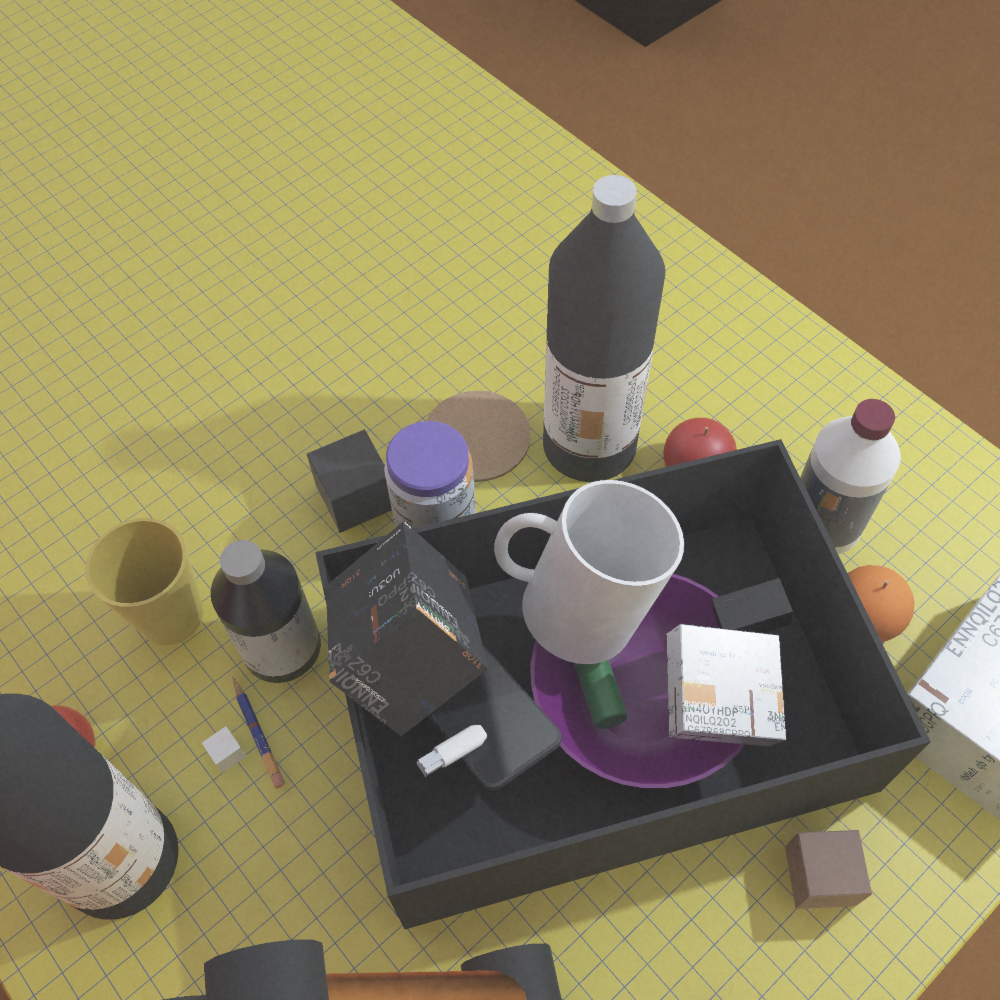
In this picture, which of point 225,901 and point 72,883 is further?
point 225,901

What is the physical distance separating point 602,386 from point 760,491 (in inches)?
6.87

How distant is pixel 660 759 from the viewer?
33.36 inches

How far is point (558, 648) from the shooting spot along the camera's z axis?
814 millimetres

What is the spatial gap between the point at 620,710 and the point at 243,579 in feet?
0.987

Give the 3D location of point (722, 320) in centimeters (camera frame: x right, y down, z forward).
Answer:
(22.4, -18.0, 109.2)

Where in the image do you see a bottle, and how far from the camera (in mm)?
[600,336], 819 mm

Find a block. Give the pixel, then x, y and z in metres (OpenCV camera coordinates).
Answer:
(827, 869), at (0.233, 0.263, 0.773)

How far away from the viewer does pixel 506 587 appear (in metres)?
0.938

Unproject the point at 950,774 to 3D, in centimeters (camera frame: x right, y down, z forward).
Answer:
(34.8, 21.2, 83.8)

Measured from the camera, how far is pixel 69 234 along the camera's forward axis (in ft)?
3.830

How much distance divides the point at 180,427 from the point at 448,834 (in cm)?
46.6

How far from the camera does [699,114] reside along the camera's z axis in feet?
7.182

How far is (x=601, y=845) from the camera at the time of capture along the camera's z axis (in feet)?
2.423

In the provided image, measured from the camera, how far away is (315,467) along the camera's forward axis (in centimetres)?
94.2

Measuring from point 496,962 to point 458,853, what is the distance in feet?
0.645

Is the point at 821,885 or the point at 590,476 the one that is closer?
the point at 821,885

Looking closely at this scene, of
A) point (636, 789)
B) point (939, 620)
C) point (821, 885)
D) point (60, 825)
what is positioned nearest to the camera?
point (60, 825)

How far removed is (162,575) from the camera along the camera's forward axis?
3.036 feet
